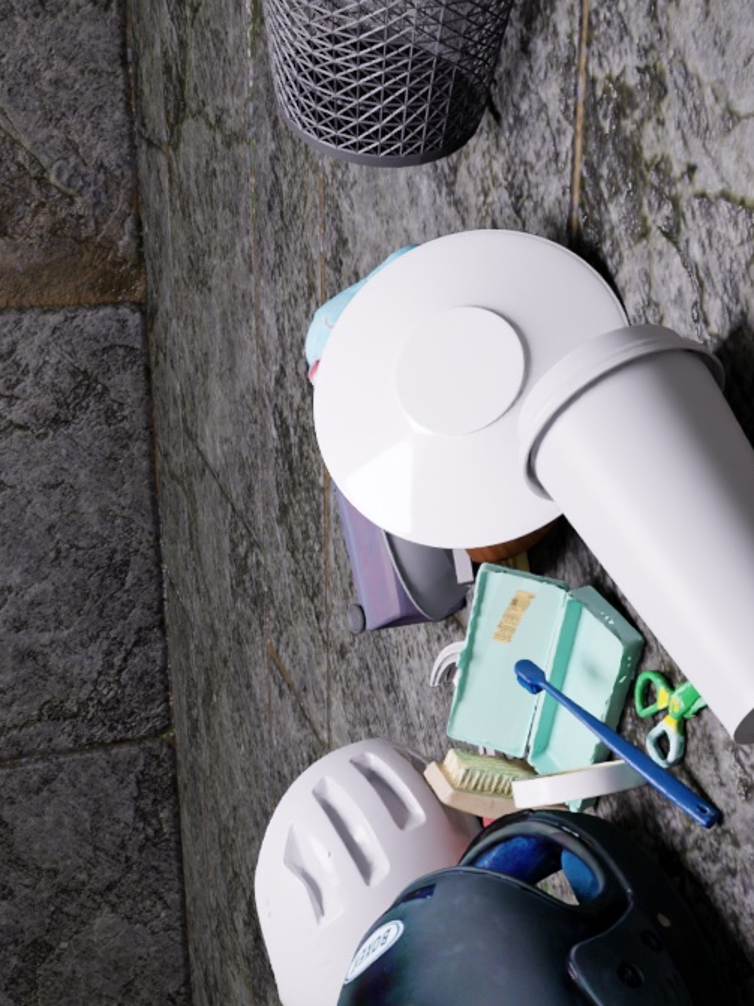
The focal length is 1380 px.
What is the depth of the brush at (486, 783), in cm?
110.3
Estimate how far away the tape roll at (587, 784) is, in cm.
96.9
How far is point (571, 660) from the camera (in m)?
1.002
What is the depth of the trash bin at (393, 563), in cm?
130.5
